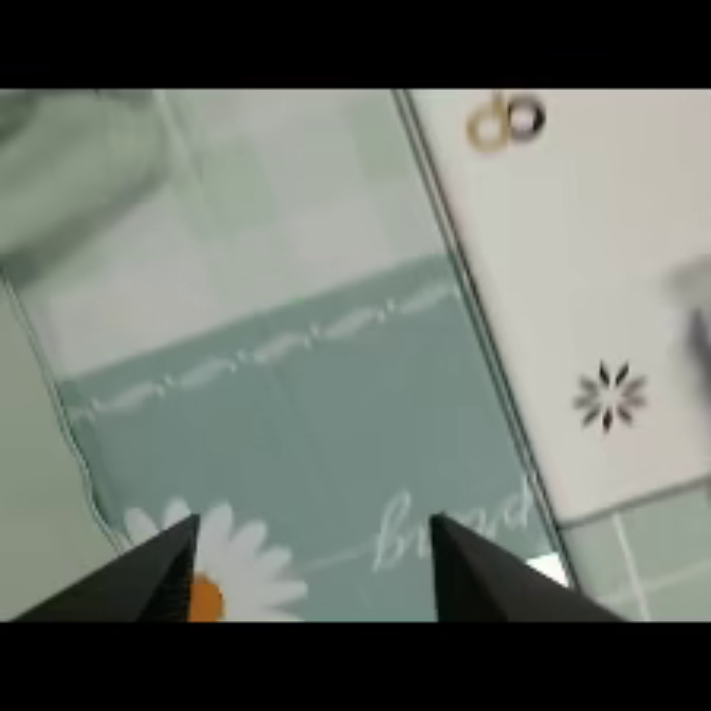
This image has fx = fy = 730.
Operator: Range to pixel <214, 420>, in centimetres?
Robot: 36.9cm
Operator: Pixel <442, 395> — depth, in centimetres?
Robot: 37.5cm
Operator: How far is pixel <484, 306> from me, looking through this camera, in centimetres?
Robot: 36.4cm
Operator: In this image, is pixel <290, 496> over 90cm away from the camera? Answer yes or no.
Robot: no
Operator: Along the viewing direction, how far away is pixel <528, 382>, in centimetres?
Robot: 37.6cm
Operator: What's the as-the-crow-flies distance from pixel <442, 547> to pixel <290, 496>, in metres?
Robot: 0.205m
